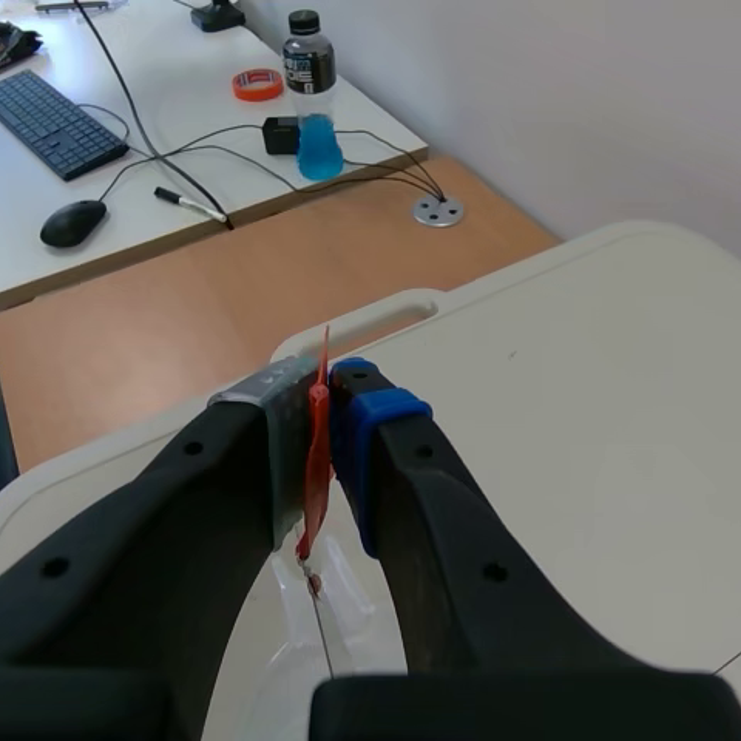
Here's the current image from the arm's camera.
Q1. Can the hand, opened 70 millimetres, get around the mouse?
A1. yes

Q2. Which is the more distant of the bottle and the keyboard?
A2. the keyboard

